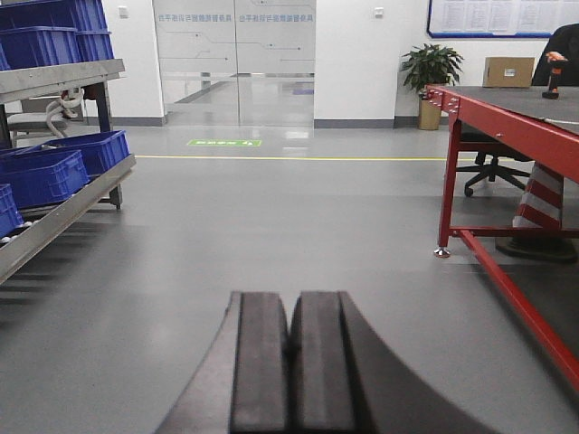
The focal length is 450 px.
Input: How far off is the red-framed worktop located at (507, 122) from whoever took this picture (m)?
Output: 1.494
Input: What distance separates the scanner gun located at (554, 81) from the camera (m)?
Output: 1.837
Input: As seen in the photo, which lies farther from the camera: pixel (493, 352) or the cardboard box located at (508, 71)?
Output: cardboard box located at (508, 71)
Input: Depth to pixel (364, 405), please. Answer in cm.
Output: 7.7
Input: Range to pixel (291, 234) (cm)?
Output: 242.2
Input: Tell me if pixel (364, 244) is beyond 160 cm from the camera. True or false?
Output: True.
